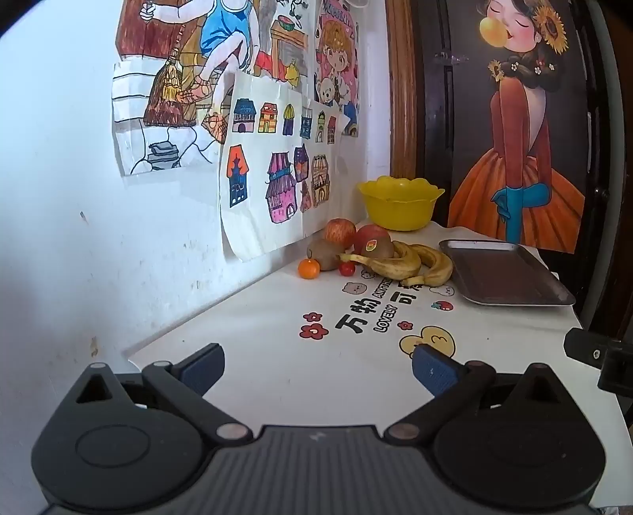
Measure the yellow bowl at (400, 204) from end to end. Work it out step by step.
Real span ≈ 17.3 cm
Edges: (363, 201), (434, 206)
Span in the image = sqrt((434 - 363)^2 + (206 - 201)^2) = 71 px
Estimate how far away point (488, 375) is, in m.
0.080
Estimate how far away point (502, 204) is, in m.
0.903
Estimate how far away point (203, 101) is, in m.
0.278
